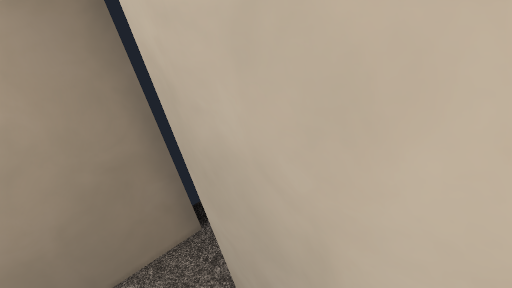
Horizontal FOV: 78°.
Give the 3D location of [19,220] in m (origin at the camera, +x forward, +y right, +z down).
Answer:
(1.477, -1.100, 0.356)

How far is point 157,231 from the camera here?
6.306 feet

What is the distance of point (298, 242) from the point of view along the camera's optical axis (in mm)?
557

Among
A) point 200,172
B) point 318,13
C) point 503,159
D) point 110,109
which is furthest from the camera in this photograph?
point 110,109

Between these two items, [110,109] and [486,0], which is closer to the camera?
[486,0]

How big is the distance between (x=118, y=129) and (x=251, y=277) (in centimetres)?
106.6

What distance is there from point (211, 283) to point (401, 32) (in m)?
1.744

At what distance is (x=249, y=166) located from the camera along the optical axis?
575 mm

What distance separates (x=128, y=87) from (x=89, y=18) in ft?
1.128

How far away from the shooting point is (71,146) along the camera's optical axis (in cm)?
151.7

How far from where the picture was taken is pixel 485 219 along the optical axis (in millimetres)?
247

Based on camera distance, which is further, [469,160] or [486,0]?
[469,160]

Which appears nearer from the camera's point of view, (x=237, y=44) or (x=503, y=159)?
(x=503, y=159)

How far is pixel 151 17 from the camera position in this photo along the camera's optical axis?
2.047 feet

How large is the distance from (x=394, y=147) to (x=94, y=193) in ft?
5.512

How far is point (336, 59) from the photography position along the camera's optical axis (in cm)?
29.3

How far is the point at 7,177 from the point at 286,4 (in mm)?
1595

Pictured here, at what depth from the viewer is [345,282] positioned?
0.484 meters

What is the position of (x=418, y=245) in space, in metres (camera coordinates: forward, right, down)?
(0.320, 0.164, 0.102)

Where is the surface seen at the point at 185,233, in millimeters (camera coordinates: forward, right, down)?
(2047, -454, 577)

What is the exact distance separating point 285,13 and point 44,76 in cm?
143.1

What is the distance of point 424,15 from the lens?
21.3 centimetres

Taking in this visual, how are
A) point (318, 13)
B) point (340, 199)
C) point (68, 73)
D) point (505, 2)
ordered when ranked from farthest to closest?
point (68, 73) → point (340, 199) → point (318, 13) → point (505, 2)
